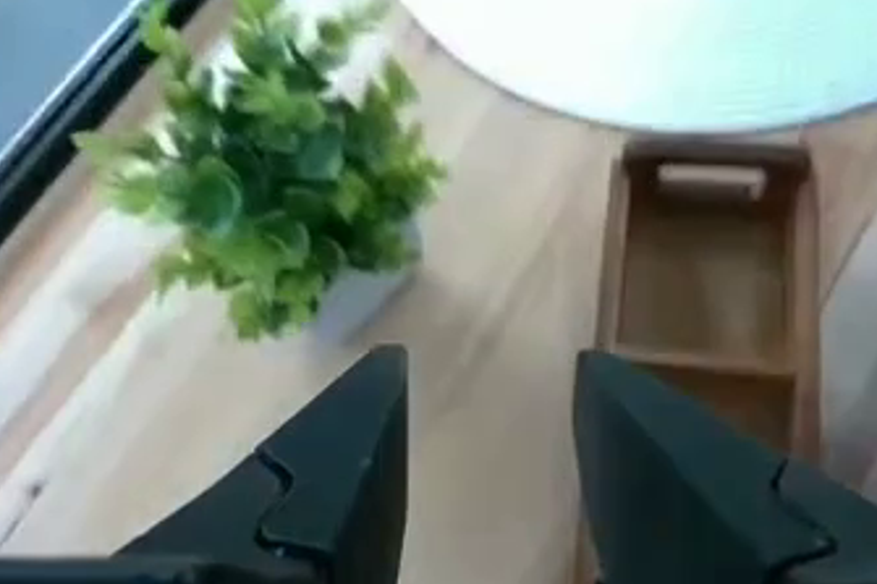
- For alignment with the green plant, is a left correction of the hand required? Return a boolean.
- true
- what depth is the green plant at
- 27.6 cm
